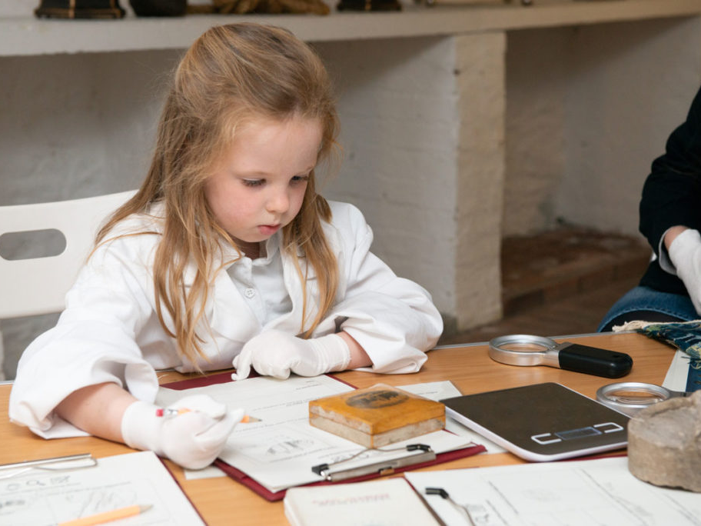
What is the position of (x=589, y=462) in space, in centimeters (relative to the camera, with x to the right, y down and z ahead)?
(25, 21, 96)

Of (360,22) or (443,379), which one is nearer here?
(443,379)

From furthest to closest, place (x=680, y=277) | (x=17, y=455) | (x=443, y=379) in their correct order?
1. (x=680, y=277)
2. (x=443, y=379)
3. (x=17, y=455)

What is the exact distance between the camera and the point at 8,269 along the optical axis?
155cm

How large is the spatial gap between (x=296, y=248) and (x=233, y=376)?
10.7 inches

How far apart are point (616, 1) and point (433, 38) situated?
95cm

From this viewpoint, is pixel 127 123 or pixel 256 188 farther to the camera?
pixel 127 123

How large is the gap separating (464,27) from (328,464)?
273 centimetres

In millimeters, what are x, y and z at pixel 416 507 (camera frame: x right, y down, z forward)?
(60, 223, 851)

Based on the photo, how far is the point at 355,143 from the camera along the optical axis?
12.4 ft

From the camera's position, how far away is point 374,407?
1015 millimetres

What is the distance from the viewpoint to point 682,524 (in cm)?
83

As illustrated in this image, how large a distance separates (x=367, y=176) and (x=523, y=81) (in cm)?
129

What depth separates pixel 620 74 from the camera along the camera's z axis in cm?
460

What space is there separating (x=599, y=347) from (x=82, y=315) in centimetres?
73

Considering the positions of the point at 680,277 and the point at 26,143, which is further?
the point at 26,143

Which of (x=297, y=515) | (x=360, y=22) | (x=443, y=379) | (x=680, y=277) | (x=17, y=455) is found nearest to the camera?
(x=297, y=515)

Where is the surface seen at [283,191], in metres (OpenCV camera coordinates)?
(-0.09, -0.10, 1.27)

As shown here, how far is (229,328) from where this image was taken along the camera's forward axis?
133 centimetres

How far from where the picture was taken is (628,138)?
461 cm

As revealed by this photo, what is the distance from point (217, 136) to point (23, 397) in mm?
443

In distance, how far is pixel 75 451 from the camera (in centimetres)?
101

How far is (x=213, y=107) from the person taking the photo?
1.30m
